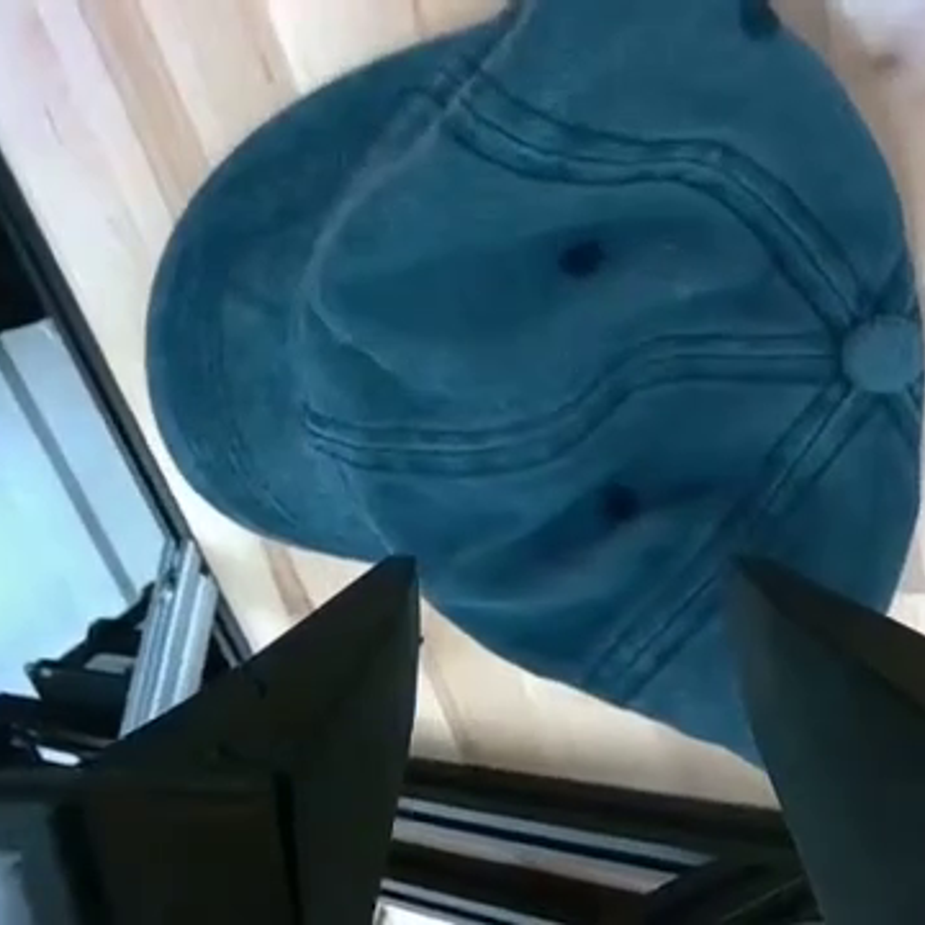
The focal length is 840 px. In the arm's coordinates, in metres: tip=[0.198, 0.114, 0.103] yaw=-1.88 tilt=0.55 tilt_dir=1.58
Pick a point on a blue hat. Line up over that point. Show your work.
Blue hat: at (535, 358)
Spot straight below the gripper: (782, 354)
Offset right in the picture ≈ -0.043 m
Offset up in the picture ≈ 0.001 m
Picture right, in the arm's axes = (cos(yaw), sin(yaw)) = (cos(-1.88), sin(-1.88)) = (-0.304, -0.953)
Picture up, in the arm's axes = (-sin(yaw), cos(yaw)) = (0.953, -0.304)
Move = offset right × picture right + offset up × picture up = -0.043 × (-0.304, -0.953) + 0.001 × (0.953, -0.304) = (0.014, 0.041) m
Target = tip + move = (0.198, 0.114) + (0.014, 0.041) = (0.212, 0.155) m
Distance to move = √(0.014² + 0.041²) = 0.043 m
Already lined up (within 0.02 m)? 0.043 ≥ 0.02, so no
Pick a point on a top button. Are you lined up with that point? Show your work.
Top button: at (885, 343)
Spot straight below the gripper: (782, 354)
Offset right in the picture ≈ 0.019 m
Offset up in the picture ≈ 0.006 m
Picture right, in the arm's axes = (cos(yaw), sin(yaw)) = (cos(-1.88), sin(-1.88)) = (-0.304, -0.953)
Picture up, in the arm's axes = (-sin(yaw), cos(yaw)) = (0.953, -0.304)
Move = offset right × picture right + offset up × picture up = 0.019 × (-0.304, -0.953) + 0.006 × (0.953, -0.304) = (0.000, -0.020) m
Target = tip + move = (0.198, 0.114) + (0.000, -0.020) = (0.198, 0.094) m
Distance to move = √(0.000² + (-0.020)²) = 0.02000 m
Lined up (within 0.02 m)? 0.02000 ≥ 0.02, so no
